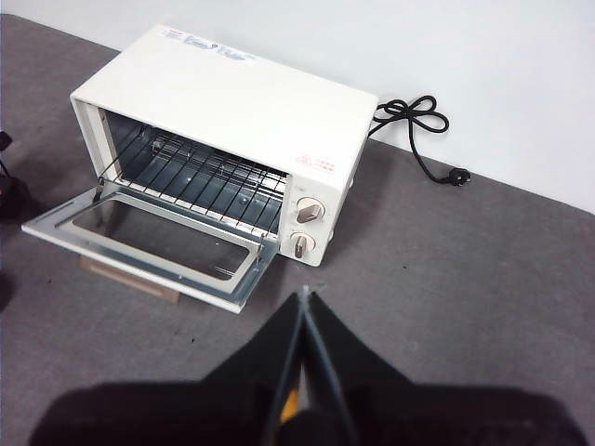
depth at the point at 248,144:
51 centimetres
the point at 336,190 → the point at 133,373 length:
34 centimetres
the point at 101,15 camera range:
88 centimetres
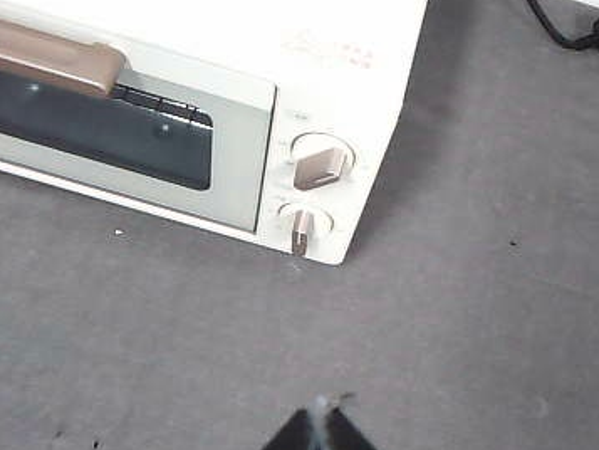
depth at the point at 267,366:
52 centimetres
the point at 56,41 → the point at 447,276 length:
33 centimetres
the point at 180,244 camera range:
56 centimetres
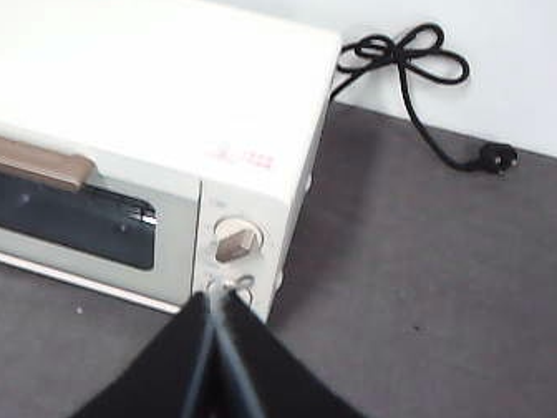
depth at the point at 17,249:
64 centimetres
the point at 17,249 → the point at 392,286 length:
35 centimetres
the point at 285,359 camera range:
10 centimetres
